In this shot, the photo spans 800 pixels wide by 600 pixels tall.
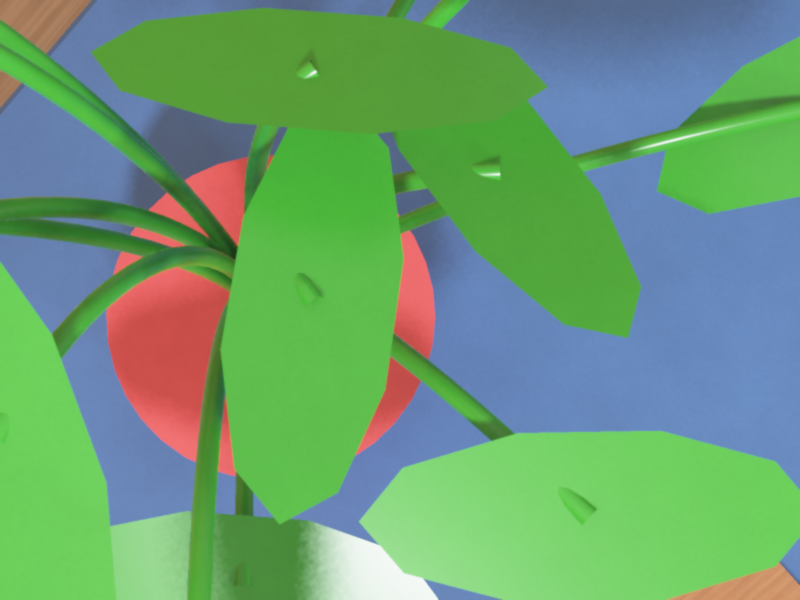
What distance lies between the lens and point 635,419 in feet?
2.332

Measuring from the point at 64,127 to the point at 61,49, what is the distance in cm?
2.4

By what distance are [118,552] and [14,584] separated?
0.117 metres

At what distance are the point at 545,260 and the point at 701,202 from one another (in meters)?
0.081

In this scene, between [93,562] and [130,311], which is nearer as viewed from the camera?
[93,562]

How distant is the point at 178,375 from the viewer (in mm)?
636

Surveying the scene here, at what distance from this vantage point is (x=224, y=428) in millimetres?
633

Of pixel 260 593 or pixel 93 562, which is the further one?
pixel 260 593

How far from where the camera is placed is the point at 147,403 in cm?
63.4

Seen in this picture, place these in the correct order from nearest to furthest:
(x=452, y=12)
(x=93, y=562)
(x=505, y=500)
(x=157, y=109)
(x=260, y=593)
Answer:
1. (x=93, y=562)
2. (x=505, y=500)
3. (x=452, y=12)
4. (x=260, y=593)
5. (x=157, y=109)

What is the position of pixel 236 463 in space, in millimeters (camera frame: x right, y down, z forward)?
(-29, 29, 426)

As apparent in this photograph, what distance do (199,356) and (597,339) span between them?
13.5 cm

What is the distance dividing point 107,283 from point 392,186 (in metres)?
0.059

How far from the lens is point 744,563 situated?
1.456 ft

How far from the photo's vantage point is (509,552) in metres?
0.441

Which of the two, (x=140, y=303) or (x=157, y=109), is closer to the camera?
(x=140, y=303)

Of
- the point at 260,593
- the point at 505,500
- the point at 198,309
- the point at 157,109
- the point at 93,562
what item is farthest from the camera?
the point at 157,109

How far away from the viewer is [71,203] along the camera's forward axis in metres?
0.447

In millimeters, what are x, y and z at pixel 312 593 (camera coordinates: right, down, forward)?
(-19, 63, 521)

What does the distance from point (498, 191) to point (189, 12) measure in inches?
11.18

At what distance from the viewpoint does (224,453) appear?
632 mm

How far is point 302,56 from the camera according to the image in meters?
0.439

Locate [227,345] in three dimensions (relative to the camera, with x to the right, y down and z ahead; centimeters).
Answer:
(-3.1, 0.8, 43.2)
